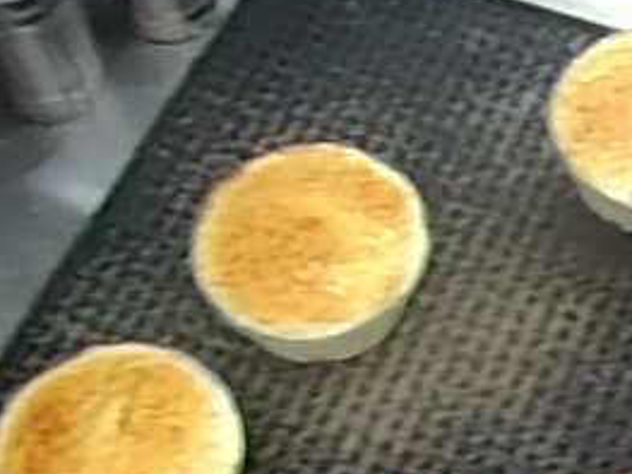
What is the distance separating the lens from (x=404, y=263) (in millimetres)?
530

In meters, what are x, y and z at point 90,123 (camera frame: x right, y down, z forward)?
(-0.105, -0.052, 0.671)

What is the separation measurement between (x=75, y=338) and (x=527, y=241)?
193 millimetres

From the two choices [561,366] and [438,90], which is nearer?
[561,366]

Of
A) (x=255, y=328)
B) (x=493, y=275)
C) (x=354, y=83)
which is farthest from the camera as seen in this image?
(x=354, y=83)

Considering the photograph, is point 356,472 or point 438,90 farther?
point 438,90

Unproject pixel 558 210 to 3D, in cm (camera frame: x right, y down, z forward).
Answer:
(10.3, -1.1, 59.6)

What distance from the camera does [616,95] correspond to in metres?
0.56

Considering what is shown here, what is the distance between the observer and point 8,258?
2.074 feet

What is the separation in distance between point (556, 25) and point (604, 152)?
4.98 inches

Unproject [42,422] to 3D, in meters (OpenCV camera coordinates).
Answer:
(-0.099, 0.067, 0.516)

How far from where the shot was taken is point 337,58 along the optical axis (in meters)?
0.66

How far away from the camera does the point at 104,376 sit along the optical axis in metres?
0.52

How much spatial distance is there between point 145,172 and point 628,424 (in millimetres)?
241

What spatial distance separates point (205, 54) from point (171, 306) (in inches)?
5.11

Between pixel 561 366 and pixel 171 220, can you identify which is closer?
pixel 561 366

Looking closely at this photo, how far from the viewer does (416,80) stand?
2.118 ft

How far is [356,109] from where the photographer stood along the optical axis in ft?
2.10

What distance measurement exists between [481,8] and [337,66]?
0.07 m

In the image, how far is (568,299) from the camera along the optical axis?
573 millimetres

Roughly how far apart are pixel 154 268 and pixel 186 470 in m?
0.13

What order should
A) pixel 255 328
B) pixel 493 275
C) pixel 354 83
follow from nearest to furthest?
pixel 255 328 → pixel 493 275 → pixel 354 83

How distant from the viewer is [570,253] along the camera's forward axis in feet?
1.92
